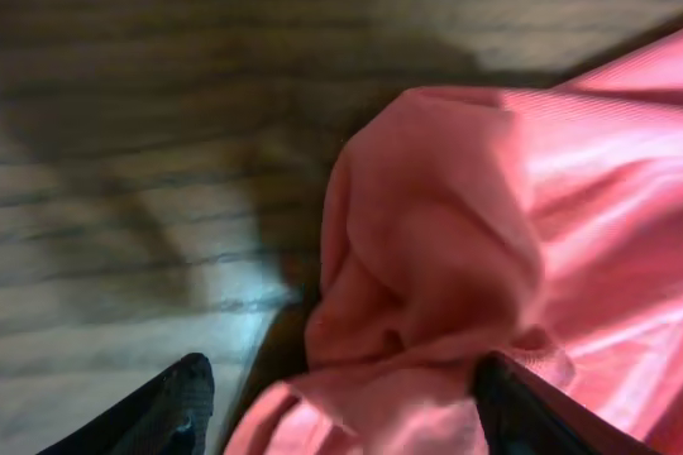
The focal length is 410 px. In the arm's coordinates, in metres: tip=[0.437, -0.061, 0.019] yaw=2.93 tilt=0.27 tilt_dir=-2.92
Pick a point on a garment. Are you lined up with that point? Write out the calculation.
Garment: at (444, 254)
Spot straight below the gripper: (330, 339)
Error right in the image ~ 0.025 m
Error up in the image ~ 0.026 m
Image right, in the arm's axes = (cos(yaw), sin(yaw)) = (cos(2.93), sin(2.93)) = (-0.978, 0.210)
Image up, in the arm's axes = (-sin(yaw), cos(yaw)) = (-0.210, -0.978)
Move = error right * image right + error up * image up = 0.025 * (-0.978, 0.210) + 0.026 * (-0.210, -0.978) = (-0.030, -0.020) m
Target = tip + move = (0.437, -0.061) + (-0.030, -0.020) = (0.407, -0.081) m
Length of the move = sqrt((-0.030)**2 + (-0.020)**2) = 0.036 m
Lined up (within 0.02 m)? 0.036 >= 0.02, so no
